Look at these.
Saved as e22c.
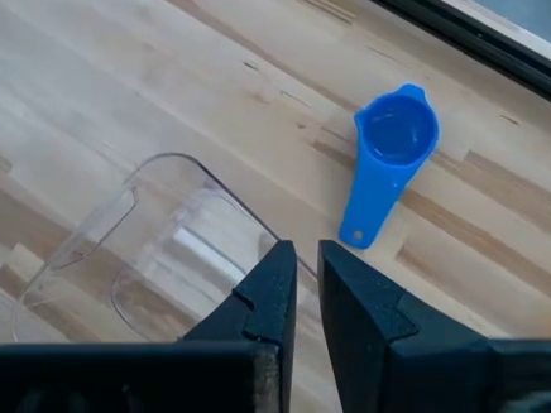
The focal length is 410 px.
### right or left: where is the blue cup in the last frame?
Right.

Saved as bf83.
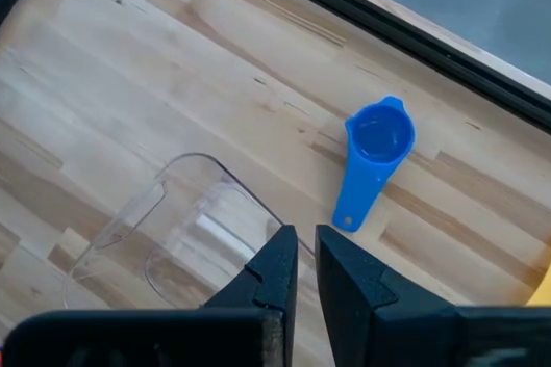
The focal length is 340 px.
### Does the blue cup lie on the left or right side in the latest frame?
Right.

